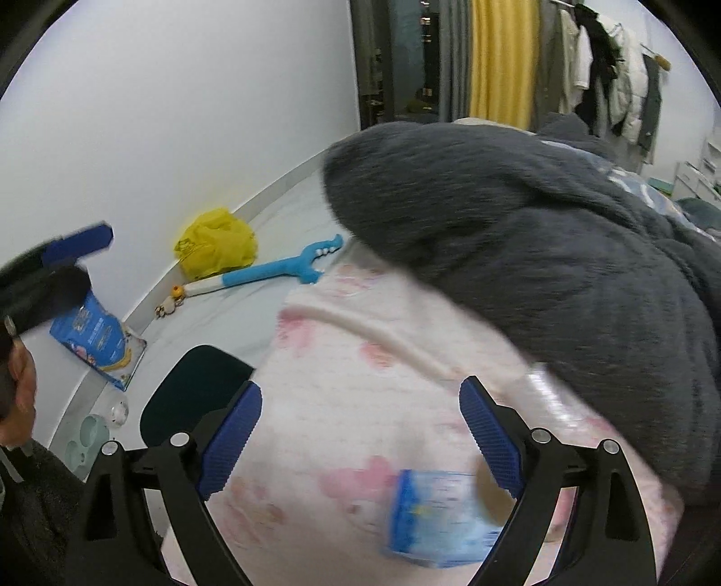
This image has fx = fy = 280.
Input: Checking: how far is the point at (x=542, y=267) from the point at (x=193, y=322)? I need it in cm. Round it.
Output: approx. 98 centimeters
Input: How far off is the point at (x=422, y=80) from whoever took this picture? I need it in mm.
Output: approx. 1593 millimeters
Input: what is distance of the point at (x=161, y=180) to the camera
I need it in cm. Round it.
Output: approx. 75 centimeters
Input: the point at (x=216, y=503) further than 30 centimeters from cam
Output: no
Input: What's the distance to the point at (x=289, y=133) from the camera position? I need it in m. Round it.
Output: approx. 1.31 meters
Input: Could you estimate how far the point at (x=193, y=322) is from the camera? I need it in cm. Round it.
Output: approx. 84 centimeters
